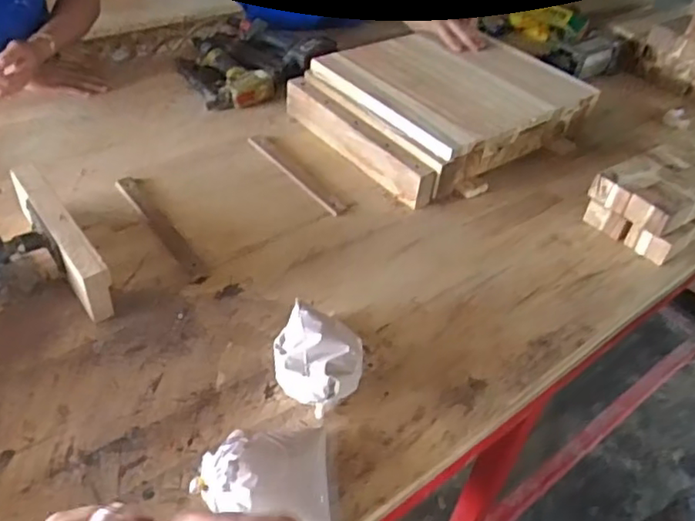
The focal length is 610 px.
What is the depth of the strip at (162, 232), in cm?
88.2
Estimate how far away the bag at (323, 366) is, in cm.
69.4
